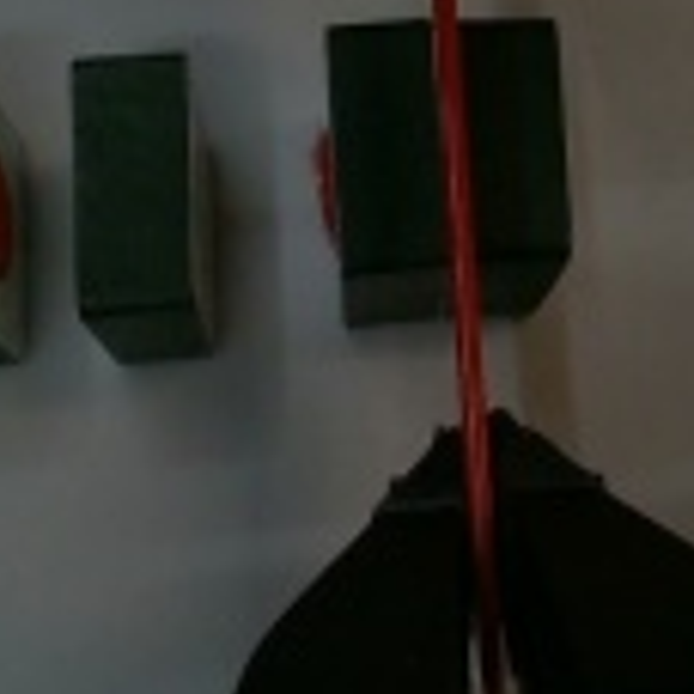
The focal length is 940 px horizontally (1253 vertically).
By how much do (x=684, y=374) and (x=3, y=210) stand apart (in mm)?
135

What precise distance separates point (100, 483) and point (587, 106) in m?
0.115

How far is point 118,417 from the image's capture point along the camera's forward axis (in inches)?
7.42

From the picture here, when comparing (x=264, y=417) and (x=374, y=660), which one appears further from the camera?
(x=264, y=417)

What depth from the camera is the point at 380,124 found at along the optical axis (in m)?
0.157

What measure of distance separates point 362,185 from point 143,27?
2.69 inches

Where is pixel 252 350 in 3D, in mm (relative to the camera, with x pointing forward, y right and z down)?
(190, -18, 0)

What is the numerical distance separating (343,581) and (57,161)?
4.85 inches

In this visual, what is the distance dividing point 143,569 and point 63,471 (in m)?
0.021

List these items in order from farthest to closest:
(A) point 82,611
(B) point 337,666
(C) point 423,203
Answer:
(A) point 82,611 > (C) point 423,203 > (B) point 337,666

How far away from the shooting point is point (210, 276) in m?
0.178

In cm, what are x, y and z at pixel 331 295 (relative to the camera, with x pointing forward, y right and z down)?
(19.1, -0.3, -0.8)

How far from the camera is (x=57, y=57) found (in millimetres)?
198

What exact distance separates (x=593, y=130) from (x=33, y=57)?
0.116 m

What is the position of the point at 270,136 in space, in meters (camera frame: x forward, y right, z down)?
(0.195, -0.015, -0.032)

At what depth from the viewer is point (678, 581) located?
0.289 feet

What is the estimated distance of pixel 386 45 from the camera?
0.159m

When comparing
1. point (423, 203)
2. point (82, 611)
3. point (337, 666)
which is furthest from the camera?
point (82, 611)

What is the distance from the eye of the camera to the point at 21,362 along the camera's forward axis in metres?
0.190

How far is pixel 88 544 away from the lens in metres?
0.185

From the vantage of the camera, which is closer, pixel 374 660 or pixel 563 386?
pixel 374 660

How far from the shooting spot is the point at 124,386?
7.45 inches

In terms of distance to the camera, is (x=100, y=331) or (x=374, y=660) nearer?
(x=374, y=660)
